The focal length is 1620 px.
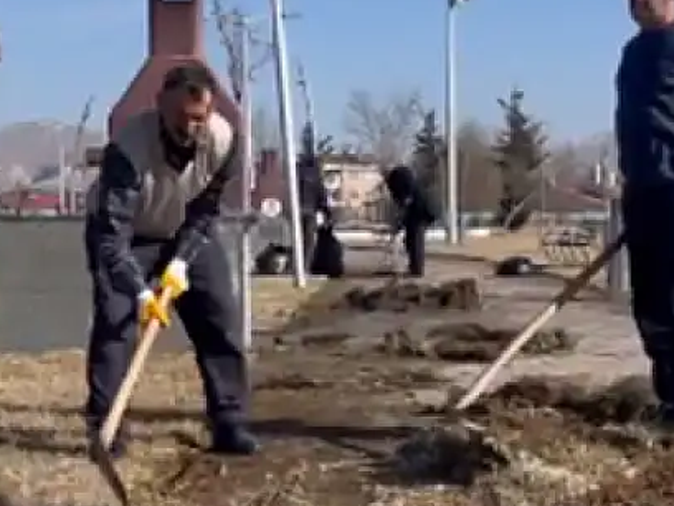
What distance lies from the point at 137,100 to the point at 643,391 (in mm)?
5164

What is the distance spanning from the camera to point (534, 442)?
5361 mm

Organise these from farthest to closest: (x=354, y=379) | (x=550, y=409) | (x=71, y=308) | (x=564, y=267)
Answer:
(x=564, y=267), (x=71, y=308), (x=354, y=379), (x=550, y=409)

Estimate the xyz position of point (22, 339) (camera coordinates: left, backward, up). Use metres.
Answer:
(1.91, -9.84, -0.53)

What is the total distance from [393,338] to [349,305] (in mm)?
4397

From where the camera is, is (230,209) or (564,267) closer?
(230,209)

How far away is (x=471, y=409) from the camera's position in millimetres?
6553

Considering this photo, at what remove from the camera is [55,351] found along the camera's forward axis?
9789 millimetres

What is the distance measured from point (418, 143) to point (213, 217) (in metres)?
54.4

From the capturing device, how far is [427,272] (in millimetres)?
22235

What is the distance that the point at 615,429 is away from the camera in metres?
5.80

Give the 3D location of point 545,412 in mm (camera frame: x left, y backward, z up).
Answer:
(-788, -6096, -601)

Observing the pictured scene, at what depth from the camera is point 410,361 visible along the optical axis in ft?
30.3

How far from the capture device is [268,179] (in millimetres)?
26630

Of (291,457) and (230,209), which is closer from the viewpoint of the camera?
(291,457)

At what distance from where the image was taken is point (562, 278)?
1952cm

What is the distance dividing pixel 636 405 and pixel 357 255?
2272 centimetres

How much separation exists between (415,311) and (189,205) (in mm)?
7815

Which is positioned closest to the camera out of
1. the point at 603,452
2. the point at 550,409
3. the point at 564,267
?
the point at 603,452

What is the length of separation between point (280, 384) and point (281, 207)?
15172mm

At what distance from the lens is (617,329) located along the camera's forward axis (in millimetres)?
11831

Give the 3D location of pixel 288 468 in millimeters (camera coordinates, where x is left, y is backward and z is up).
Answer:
(167, -5532, -738)

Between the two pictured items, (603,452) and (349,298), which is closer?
(603,452)
